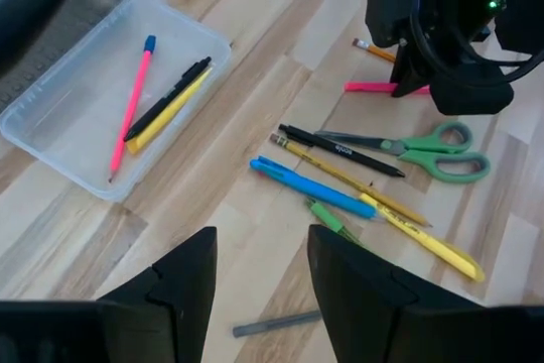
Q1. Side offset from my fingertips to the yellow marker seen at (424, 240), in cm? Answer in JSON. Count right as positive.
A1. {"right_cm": 17.8}

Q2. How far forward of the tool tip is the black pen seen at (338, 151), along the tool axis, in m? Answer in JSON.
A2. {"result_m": 0.248}

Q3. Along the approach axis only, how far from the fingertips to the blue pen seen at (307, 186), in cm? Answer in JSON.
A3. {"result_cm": 21.2}

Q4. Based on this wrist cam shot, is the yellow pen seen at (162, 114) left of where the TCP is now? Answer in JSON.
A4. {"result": true}

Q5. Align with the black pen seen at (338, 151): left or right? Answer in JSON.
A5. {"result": "right"}

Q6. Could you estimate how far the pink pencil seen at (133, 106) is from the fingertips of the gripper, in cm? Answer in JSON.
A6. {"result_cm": 27.9}

